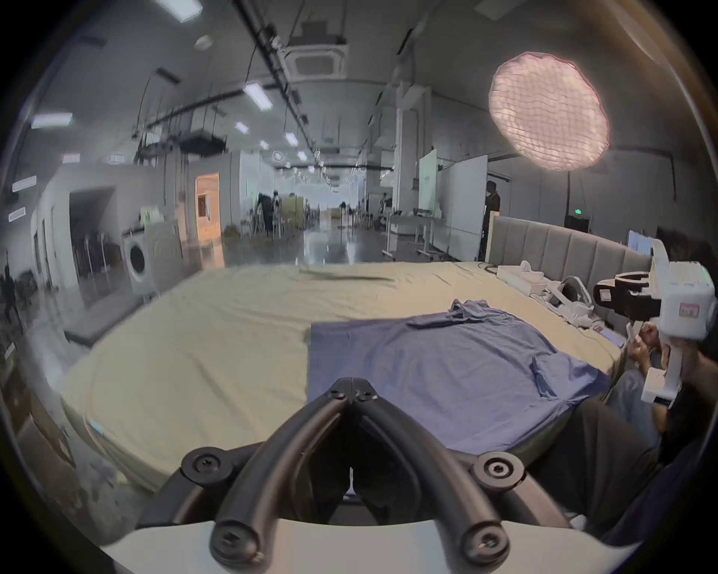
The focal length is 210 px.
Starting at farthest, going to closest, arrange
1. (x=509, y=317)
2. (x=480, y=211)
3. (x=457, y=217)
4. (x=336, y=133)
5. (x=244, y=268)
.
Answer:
(x=336, y=133) > (x=457, y=217) > (x=480, y=211) > (x=244, y=268) > (x=509, y=317)

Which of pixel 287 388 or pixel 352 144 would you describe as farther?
pixel 352 144

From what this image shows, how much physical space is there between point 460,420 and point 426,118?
7.481 metres

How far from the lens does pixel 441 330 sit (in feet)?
1.780

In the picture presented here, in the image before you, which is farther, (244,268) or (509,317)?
(244,268)

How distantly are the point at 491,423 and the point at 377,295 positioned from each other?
0.577 metres

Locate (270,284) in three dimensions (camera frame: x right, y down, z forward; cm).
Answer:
(-37.8, -1.3, 86.1)

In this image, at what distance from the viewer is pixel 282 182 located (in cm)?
650.2

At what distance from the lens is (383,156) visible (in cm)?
659.6

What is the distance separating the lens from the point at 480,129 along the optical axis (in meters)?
5.376

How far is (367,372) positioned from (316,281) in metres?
0.590

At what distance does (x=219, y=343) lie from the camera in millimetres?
454

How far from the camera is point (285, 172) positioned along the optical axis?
21.000 feet

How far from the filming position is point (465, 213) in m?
3.116

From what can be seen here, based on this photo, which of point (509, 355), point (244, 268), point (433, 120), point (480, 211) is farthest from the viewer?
point (433, 120)

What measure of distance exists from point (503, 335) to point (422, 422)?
40.0 centimetres

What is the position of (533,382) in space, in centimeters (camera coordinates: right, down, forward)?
(37.3, 20.2, 32.3)

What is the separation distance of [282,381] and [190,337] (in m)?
0.342

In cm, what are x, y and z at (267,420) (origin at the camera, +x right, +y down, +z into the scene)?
(-14.7, 21.2, 27.6)

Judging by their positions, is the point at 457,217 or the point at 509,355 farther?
the point at 457,217

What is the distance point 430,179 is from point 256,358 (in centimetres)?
453.4

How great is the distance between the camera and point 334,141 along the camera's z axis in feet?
20.888

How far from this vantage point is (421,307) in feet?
2.265
